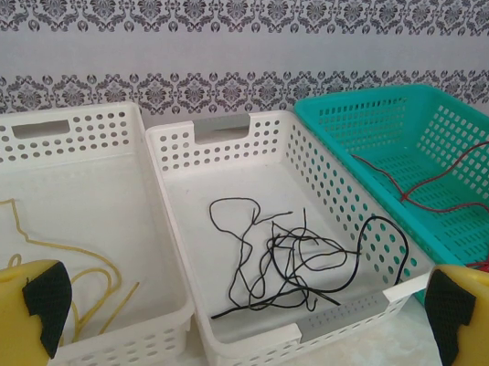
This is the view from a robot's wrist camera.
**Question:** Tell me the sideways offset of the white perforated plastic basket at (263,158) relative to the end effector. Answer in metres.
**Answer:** right by 0.025 m

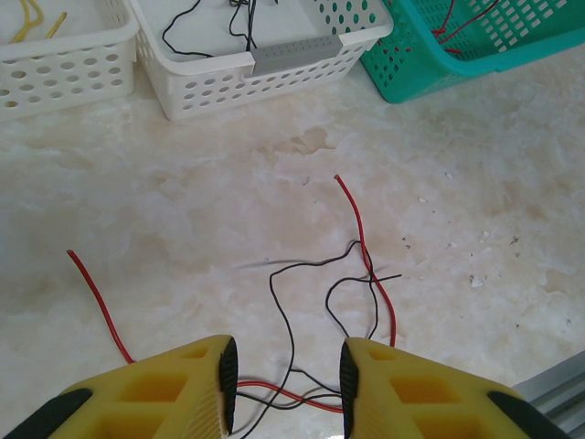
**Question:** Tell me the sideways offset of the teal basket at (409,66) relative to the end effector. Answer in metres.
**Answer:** right by 0.110 m

